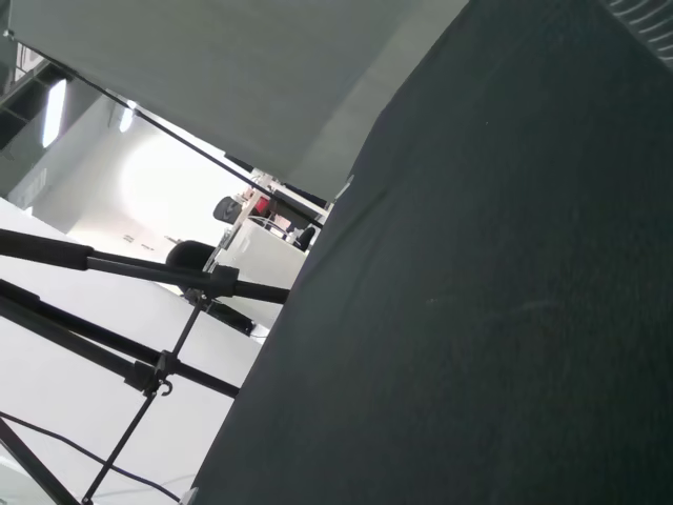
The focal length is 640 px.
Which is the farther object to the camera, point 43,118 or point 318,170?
point 43,118

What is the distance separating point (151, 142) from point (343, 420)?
6.621 metres

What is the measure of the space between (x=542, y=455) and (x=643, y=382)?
3.4 cm

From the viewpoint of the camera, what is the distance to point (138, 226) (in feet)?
21.262

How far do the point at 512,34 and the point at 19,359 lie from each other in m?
1.797

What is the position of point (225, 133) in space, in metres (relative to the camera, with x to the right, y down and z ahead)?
(-0.374, -0.398, 2.119)

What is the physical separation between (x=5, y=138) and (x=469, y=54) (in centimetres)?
612.9

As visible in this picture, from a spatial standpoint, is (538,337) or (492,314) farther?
(492,314)

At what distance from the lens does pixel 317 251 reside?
2.341 ft

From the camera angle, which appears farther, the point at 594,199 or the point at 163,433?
the point at 163,433

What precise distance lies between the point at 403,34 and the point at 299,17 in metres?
0.276

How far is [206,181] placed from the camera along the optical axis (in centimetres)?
657.1

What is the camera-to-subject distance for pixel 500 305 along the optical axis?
0.242 m

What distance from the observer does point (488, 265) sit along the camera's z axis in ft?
0.890

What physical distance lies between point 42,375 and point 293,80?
111.3 cm

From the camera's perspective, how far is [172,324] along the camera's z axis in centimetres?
222.7

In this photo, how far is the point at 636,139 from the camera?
22.1 centimetres

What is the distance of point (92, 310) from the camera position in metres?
2.128

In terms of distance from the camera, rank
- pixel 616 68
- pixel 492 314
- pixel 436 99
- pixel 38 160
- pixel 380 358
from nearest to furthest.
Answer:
1. pixel 492 314
2. pixel 616 68
3. pixel 380 358
4. pixel 436 99
5. pixel 38 160

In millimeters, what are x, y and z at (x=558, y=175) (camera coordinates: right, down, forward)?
(88, -32, 260)

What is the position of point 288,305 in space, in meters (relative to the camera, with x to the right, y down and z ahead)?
(-0.054, 0.056, 0.682)

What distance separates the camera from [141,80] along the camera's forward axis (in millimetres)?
1932

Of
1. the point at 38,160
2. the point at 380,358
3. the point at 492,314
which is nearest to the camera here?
the point at 492,314
